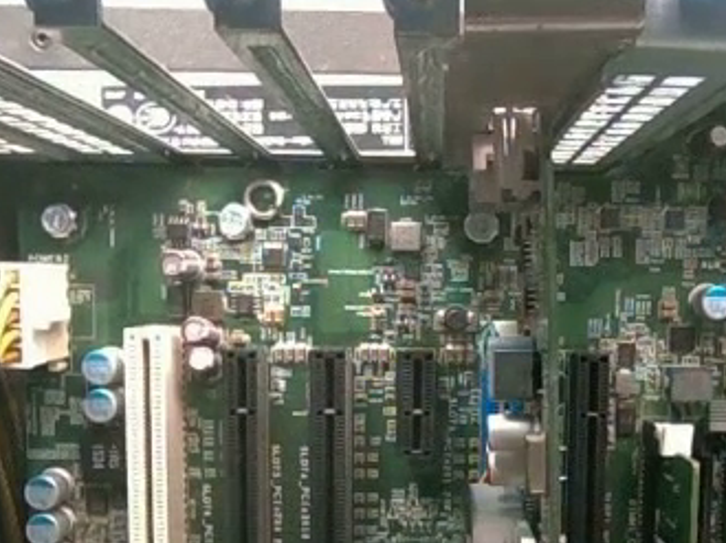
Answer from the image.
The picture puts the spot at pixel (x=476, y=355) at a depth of 208 mm.
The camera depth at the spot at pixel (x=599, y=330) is 205 mm.
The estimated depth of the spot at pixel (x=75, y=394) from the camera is 215 mm.
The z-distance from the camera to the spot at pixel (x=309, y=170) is 213 mm.
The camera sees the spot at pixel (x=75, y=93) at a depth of 147 mm.
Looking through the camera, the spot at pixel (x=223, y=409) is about 210 mm away.
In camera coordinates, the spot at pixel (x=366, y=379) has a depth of 210 mm.
